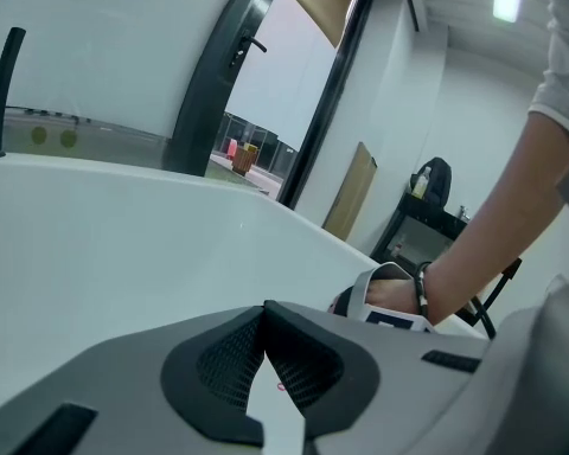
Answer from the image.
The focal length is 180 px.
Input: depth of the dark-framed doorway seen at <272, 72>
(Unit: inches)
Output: 30
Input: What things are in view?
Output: A dark-framed door, a white tub-like surface, a person's arm with a bracelet, a black bag, a bottle and a gripper.
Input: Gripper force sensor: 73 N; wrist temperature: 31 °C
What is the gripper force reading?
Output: The gripper force sensor reads 73 N.
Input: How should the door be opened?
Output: By its handle, gently.
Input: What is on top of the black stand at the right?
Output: It looks like a black backpack, with a bottle beside it.
